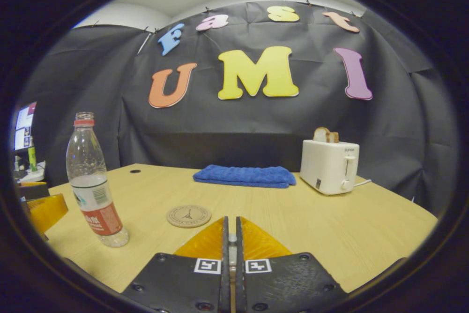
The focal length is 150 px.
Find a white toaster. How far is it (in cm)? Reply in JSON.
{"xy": [329, 158], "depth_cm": 37.3}
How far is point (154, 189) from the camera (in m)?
0.44
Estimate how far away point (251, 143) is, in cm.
67.6
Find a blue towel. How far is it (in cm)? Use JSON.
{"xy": [272, 177], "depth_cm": 55.3}
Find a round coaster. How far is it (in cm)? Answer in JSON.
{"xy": [187, 217], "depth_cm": 29.1}
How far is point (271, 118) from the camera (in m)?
0.62
